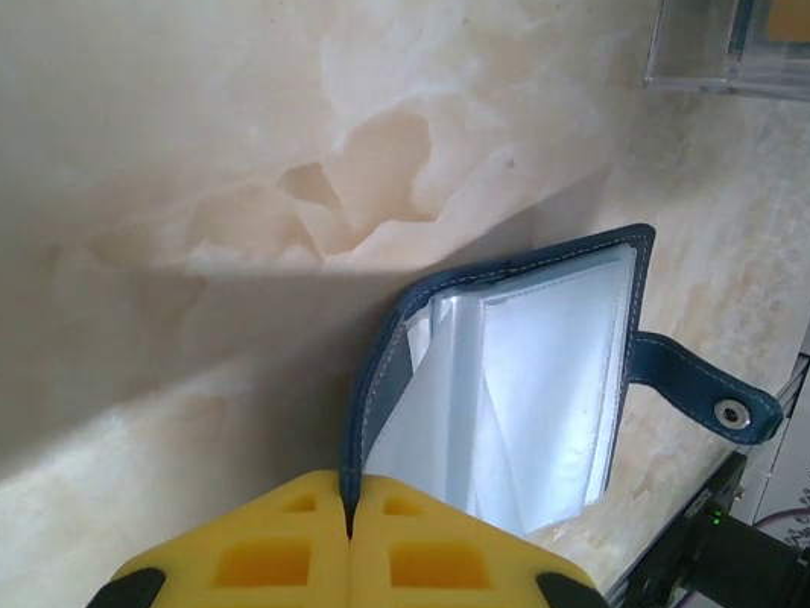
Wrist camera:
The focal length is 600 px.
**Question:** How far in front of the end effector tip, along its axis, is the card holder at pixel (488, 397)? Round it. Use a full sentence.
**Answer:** For the fingertips to be even with the card holder at pixel (488, 397), the arm must advance 0.06 m.

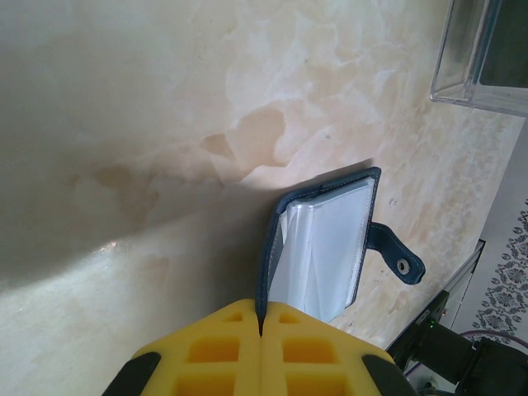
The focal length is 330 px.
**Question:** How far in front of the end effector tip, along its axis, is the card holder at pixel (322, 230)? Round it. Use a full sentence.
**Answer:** For the fingertips to be even with the card holder at pixel (322, 230), the arm must advance 0.07 m.

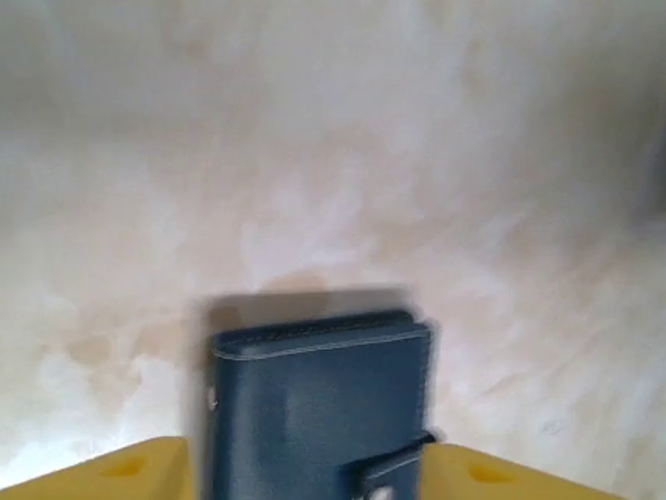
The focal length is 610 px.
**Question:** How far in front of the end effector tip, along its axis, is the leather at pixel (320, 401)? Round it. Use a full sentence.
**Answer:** For the fingertips to be even with the leather at pixel (320, 401), the arm must advance 0.06 m.

